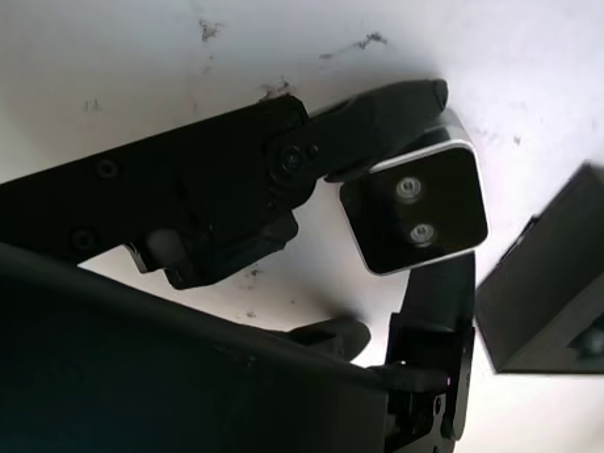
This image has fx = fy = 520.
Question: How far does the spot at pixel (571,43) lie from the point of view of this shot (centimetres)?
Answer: About 14.1 centimetres.

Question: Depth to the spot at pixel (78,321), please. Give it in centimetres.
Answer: About 5.5 centimetres.

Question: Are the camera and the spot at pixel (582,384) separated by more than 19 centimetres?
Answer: Yes.

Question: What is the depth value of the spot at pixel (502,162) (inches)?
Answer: About 6.8 inches.

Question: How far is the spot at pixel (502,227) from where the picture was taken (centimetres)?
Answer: About 19.8 centimetres.

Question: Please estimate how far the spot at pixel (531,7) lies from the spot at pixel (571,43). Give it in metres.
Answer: About 0.019 metres.

